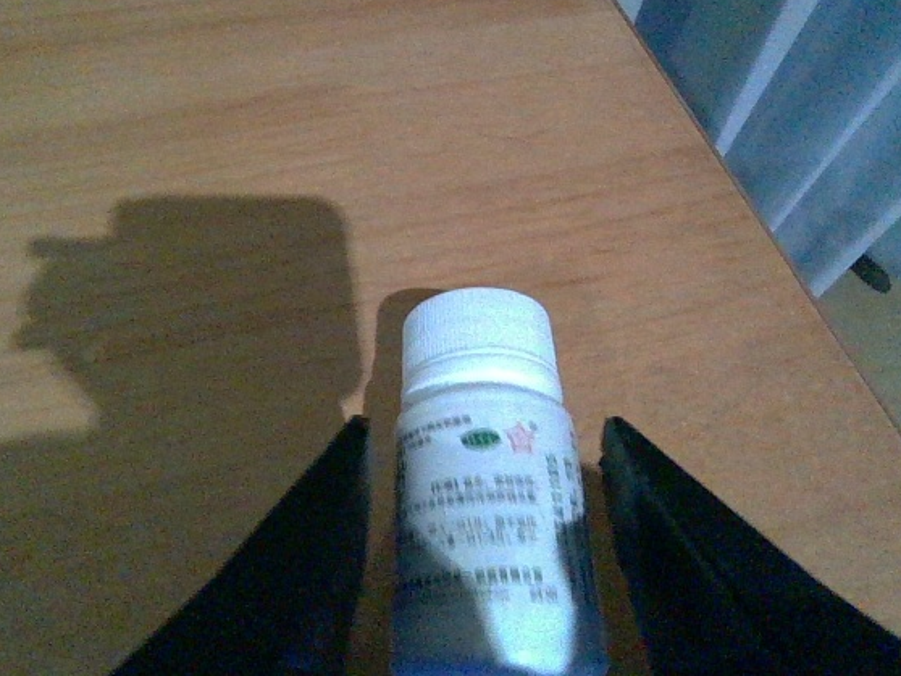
(1) How far are you from the white medicine bottle @ (481, 467)? Measure from the fingertips.
Solution: About 1.3 centimeters from the white medicine bottle @ (481, 467).
